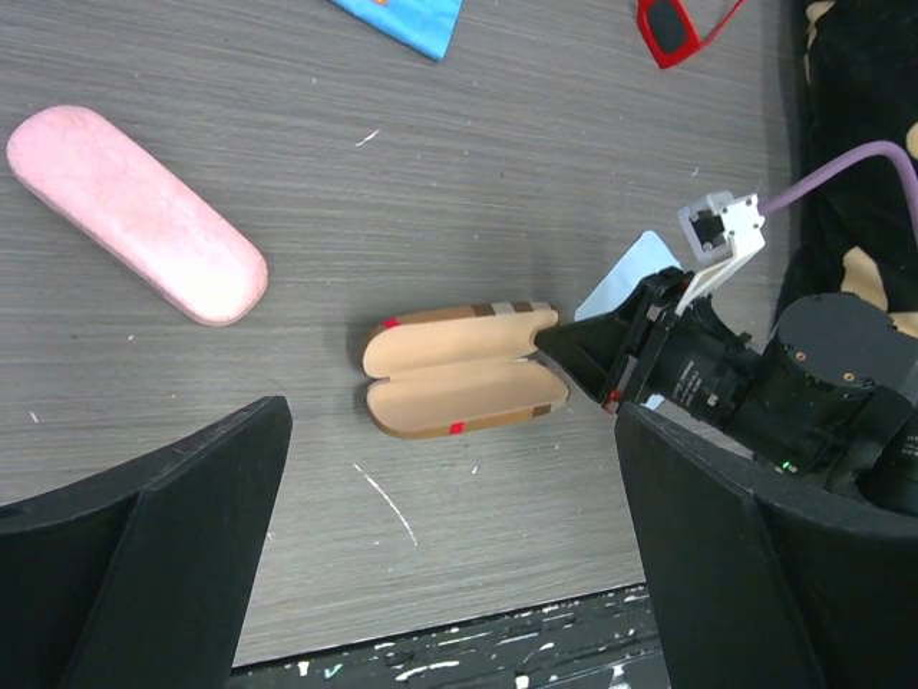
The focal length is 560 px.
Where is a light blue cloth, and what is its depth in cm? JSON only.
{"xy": [649, 254], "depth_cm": 53.8}
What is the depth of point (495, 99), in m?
0.481
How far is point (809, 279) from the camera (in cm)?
60.1
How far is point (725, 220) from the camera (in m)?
0.327
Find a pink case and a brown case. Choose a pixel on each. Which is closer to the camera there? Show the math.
Pink case: pixel (68, 154), depth ≈ 31.9 cm
Brown case: pixel (456, 373), depth ≈ 43.5 cm
Compare the depths: 31.9 < 43.5
Closer to the camera: pink case
